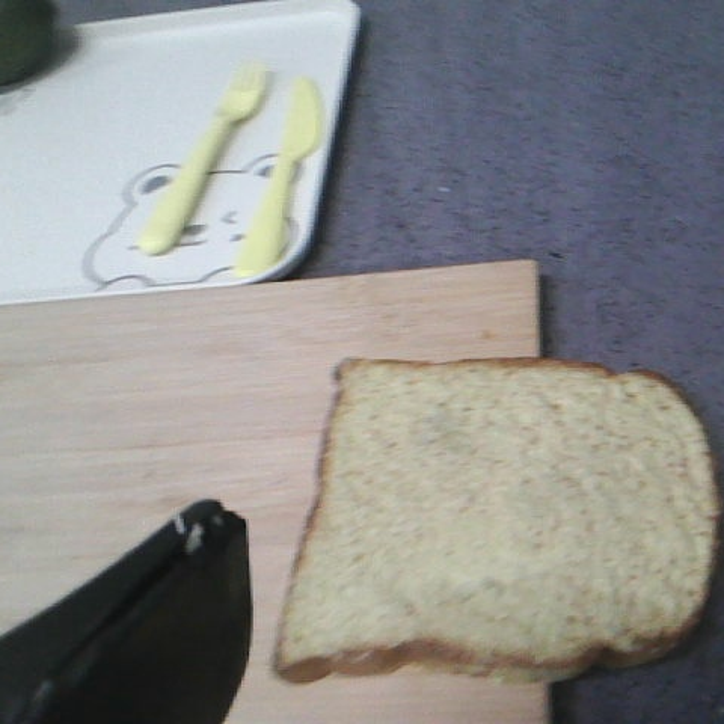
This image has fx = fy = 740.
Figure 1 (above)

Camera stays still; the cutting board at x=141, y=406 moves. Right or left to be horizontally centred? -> right
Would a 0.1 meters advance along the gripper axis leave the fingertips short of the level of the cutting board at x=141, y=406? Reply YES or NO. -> YES.
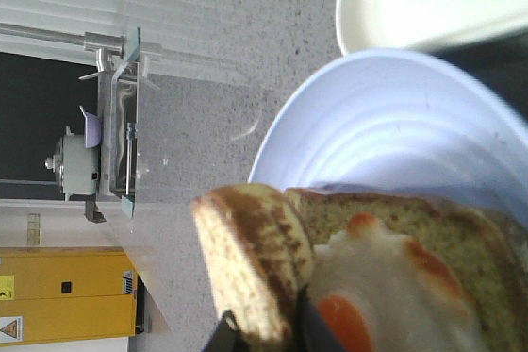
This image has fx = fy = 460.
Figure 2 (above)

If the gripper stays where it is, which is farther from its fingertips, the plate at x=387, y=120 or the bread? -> plate
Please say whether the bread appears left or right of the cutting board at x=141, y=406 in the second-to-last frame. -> right
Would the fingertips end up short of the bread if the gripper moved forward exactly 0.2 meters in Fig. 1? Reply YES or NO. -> NO.
